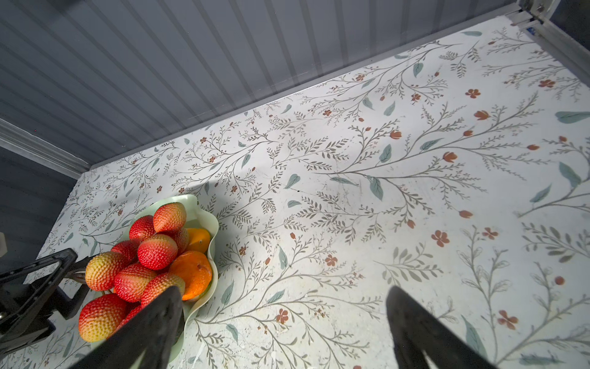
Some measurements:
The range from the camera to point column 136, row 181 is 0.527 metres.
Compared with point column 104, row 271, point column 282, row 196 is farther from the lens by 0.109 metres.
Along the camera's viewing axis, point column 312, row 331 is 0.244 metres out.
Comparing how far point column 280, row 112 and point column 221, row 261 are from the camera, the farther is point column 280, row 112.
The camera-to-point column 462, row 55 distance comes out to 0.333 metres.
